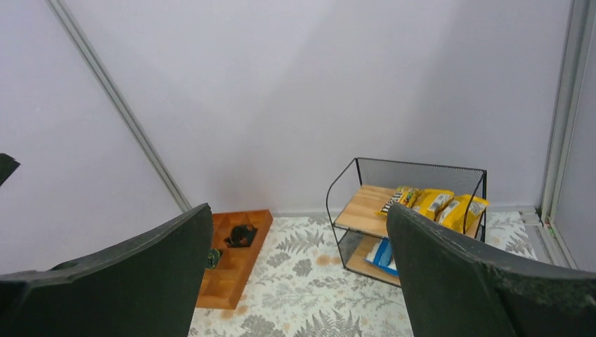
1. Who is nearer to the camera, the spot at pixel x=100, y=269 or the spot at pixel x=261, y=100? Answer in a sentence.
Between the spot at pixel x=100, y=269 and the spot at pixel x=261, y=100, the one closer to the camera is the spot at pixel x=100, y=269.
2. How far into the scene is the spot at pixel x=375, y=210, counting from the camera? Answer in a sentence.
The spot at pixel x=375, y=210 lies at roughly 71.0cm from the camera.
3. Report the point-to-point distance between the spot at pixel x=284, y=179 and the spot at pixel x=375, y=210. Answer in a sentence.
distance from the spot at pixel x=284, y=179 to the spot at pixel x=375, y=210 is roughly 37.6cm
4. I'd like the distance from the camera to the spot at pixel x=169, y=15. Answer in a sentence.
From where the picture was taken, the spot at pixel x=169, y=15 is about 78.0cm away.
